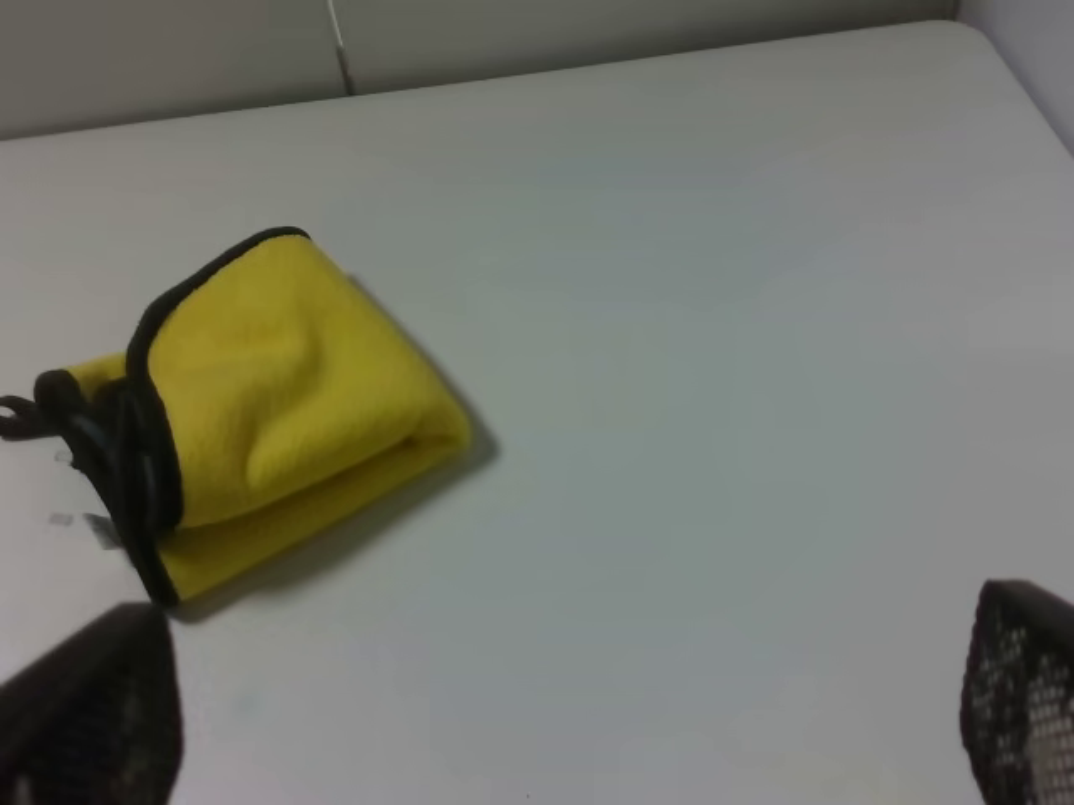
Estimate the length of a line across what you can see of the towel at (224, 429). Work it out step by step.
True size ≈ 14.6 cm
Endpoints: (105, 507), (392, 320)
Apparent size = √((392 − 105)² + (507 − 320)²) = 343 px
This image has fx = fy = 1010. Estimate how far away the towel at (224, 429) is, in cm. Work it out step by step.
Depth = focal length × true size / apparent size = 1010 × 14.6 / 343 = 43.0 cm
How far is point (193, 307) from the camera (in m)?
0.46
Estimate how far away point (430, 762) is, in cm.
36.6
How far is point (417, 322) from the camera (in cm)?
50.8
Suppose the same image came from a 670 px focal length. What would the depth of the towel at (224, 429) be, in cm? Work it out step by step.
Depth = focal length × true size / apparent size = 670 × 14.6 / 343 = 28.5 cm
